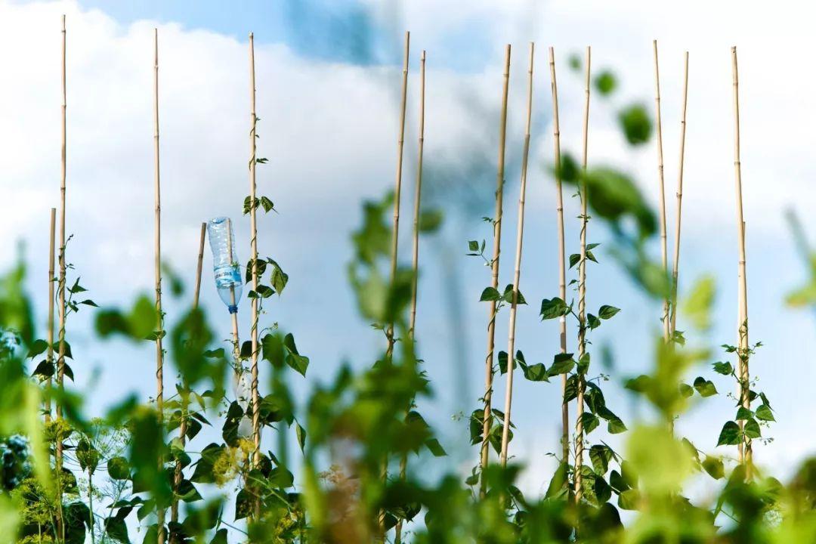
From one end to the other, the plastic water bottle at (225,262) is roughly 1.0 ft.
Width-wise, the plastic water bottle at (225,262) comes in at 0.3 ft.
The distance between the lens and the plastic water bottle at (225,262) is 14.9 ft.
